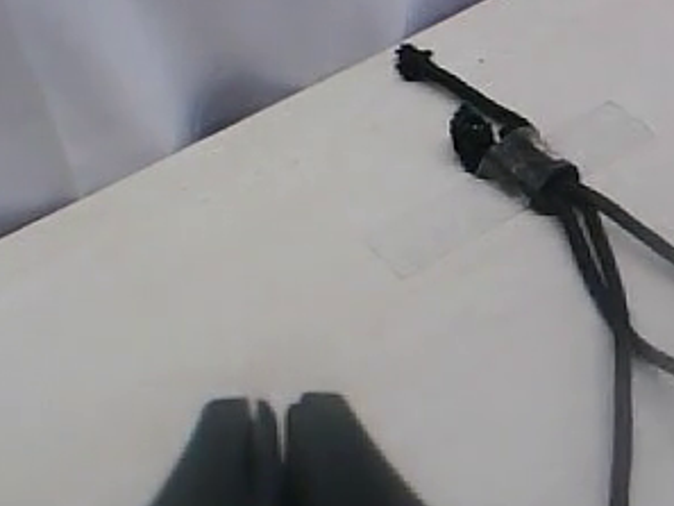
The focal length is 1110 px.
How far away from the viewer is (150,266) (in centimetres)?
51.0

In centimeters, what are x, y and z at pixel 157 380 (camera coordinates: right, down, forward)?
(-7.6, 5.4, 46.9)

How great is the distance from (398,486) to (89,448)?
375mm

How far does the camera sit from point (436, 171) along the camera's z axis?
52.8 cm

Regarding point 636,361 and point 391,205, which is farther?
point 391,205

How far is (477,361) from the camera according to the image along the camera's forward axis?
1.501 feet

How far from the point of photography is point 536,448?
1.408 ft

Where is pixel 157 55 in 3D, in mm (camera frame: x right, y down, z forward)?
(-84, -93, 519)

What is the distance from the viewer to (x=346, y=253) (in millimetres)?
502

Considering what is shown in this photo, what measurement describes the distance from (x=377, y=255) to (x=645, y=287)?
4.45 inches

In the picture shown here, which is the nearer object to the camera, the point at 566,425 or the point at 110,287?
the point at 566,425

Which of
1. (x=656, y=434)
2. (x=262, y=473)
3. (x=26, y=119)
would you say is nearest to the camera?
(x=262, y=473)

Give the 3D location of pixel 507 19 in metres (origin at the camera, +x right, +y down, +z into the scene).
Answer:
(0.089, -0.123, 0.593)

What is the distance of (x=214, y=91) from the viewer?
55.6 cm

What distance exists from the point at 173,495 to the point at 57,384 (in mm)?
397

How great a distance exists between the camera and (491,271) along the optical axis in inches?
19.14

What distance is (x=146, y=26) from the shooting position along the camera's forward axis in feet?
1.659

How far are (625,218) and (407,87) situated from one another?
13.5 centimetres

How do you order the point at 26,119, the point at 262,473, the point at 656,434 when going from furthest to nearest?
1. the point at 26,119
2. the point at 656,434
3. the point at 262,473

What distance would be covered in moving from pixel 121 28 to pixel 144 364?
0.151m

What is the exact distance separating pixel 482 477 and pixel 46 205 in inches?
9.92

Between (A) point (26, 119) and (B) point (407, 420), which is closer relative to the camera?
(B) point (407, 420)

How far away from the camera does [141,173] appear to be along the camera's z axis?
0.550 m
